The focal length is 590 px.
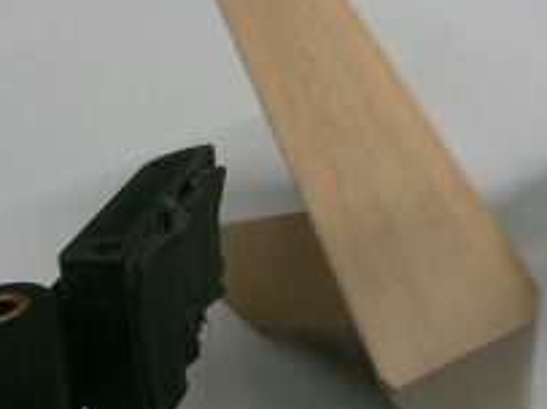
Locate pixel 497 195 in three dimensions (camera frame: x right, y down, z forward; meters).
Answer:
(0.101, -0.004, 0.254)

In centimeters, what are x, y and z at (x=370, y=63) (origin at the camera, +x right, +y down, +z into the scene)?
(2.1, -3.1, 12.3)

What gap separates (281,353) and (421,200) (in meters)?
0.117

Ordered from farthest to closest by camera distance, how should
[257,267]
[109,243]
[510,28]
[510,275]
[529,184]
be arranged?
1. [510,28]
2. [529,184]
3. [257,267]
4. [510,275]
5. [109,243]

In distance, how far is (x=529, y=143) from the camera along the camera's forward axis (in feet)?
0.900

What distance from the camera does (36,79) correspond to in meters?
0.288

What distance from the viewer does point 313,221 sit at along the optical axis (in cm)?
10.7

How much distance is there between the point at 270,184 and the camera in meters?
0.253

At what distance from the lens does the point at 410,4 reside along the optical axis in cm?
34.7

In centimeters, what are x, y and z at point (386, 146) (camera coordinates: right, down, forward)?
(2.2, -1.1, 11.1)

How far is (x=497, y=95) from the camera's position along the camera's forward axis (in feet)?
0.972

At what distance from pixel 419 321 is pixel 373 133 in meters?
0.039

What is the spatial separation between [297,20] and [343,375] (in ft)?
0.403

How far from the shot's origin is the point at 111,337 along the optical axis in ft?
0.242

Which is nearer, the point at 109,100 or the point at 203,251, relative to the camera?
the point at 203,251

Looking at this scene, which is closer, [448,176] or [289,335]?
[448,176]

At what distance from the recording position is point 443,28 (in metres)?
0.332

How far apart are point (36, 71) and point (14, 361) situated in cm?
25.7

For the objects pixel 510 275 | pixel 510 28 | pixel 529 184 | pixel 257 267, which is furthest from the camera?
pixel 510 28

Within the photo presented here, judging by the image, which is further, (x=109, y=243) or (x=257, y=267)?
(x=257, y=267)

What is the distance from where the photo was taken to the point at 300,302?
19.4 cm
